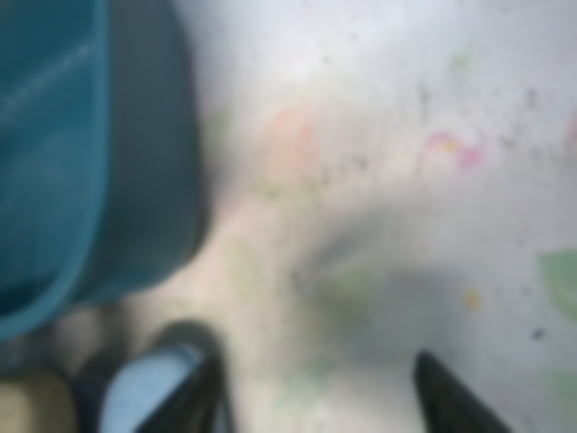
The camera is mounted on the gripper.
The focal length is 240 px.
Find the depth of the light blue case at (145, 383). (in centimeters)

About 13.0 cm

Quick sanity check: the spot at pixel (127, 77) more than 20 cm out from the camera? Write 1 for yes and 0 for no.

0

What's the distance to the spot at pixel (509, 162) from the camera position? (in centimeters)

About 10.6 cm

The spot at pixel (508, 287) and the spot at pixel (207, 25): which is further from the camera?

The spot at pixel (207, 25)

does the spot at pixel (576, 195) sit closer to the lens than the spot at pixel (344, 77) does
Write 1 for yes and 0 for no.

1

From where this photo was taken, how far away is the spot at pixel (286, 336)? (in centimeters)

About 13.4 cm

